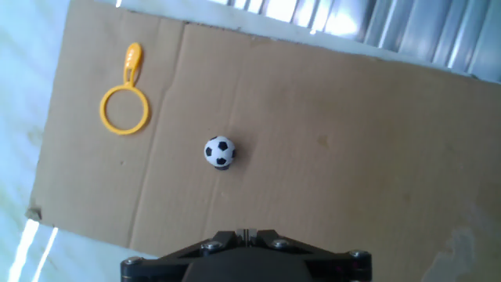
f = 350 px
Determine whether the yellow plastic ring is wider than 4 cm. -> yep
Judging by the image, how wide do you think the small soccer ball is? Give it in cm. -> 3.3 cm
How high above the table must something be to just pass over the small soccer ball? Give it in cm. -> 4.1 cm
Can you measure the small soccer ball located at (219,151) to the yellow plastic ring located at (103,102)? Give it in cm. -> 16.8 cm
